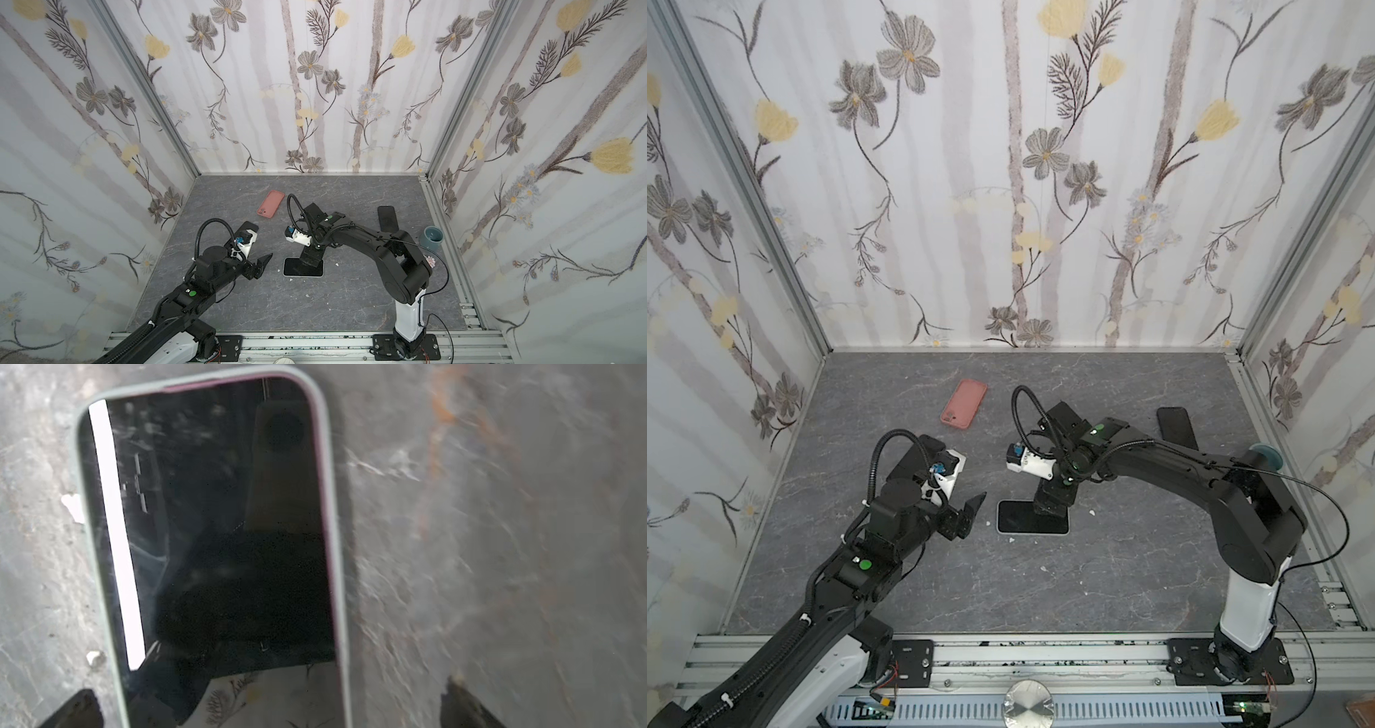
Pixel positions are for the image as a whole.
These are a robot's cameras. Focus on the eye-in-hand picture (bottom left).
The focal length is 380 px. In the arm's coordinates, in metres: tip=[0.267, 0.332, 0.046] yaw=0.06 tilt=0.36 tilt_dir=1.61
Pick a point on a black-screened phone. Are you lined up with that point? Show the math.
Black-screened phone: at (217, 553)
Going straight down, the gripper lands at: (263, 657)
Gap right in the image ≈ -0.013 m
Gap up in the image ≈ 0.032 m
Image right, in the arm's axes = (cos(yaw), sin(yaw)) = (cos(0.06), sin(0.06)) = (0.998, 0.060)
Image up, in the arm's axes = (-sin(yaw), cos(yaw)) = (-0.060, 0.998)
Move = gap right × image right + gap up × image up = -0.013 × (0.998, 0.060) + 0.032 × (-0.060, 0.998) = (-0.015, 0.031) m
New position = tip + move = (0.267, 0.332) + (-0.015, 0.031) = (0.252, 0.363) m
Distance to move = √((-0.015)² + 0.031²) = 0.034 m
Lined up (within 0.02 m)? 0.034 ≥ 0.02, so no
